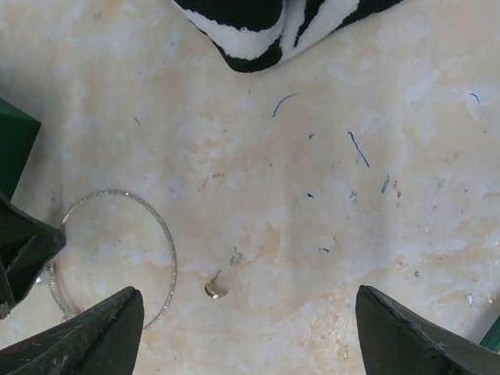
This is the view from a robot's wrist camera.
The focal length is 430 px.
Prompt: Report the distance the green box at pixel (2, 130) lies ahead of the fingertips along the gripper's heading. (in cm) Round it. Reply in plain English.
Response: The approach-axis offset between the TCP and the green box at pixel (2, 130) is 17 centimeters.

Prompt: Would you need to slide right to line up with the green box at pixel (2, 130)?
Response: no

